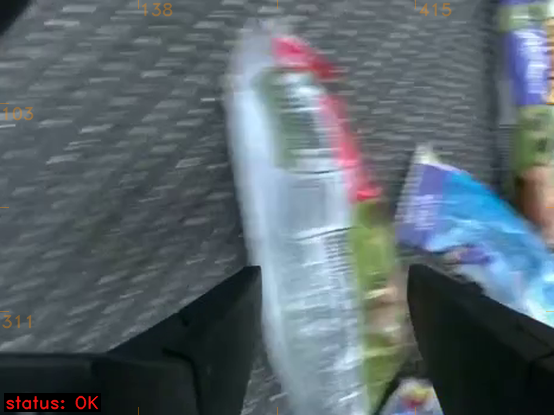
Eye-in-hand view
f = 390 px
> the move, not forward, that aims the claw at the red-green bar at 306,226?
left by 0.9 cm and up by 1.7 cm
